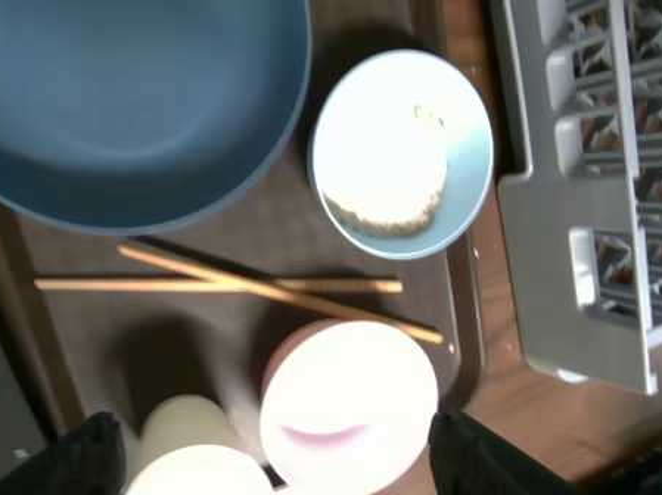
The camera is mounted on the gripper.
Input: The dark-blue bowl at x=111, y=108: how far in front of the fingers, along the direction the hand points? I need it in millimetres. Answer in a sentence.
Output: The forward offset of the dark-blue bowl at x=111, y=108 from the gripper's fingertips along the tool axis is 221 mm.
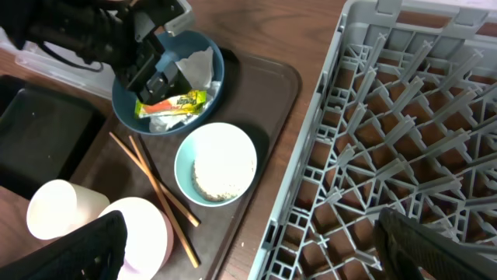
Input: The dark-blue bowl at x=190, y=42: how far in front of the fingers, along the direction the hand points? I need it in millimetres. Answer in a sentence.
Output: The forward offset of the dark-blue bowl at x=190, y=42 from the gripper's fingertips along the tool axis is 413 mm.
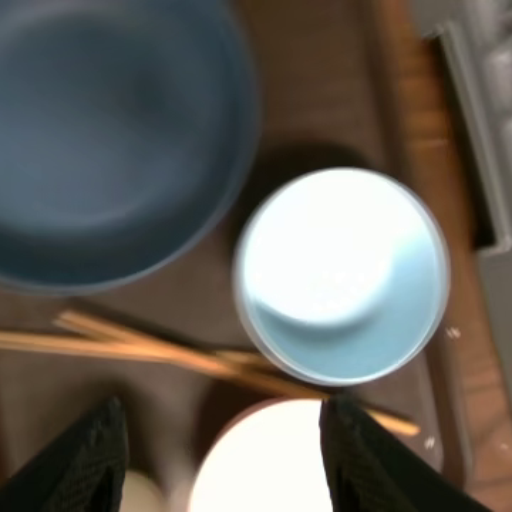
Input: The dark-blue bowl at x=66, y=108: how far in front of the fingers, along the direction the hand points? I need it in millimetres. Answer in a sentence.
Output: The forward offset of the dark-blue bowl at x=66, y=108 from the gripper's fingertips along the tool axis is 232 mm.
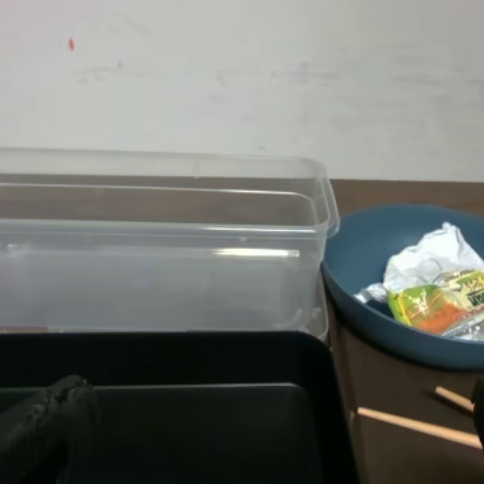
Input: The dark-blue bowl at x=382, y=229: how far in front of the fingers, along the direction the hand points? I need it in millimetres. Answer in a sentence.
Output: The forward offset of the dark-blue bowl at x=382, y=229 from the gripper's fingertips along the tool axis is 334 mm.
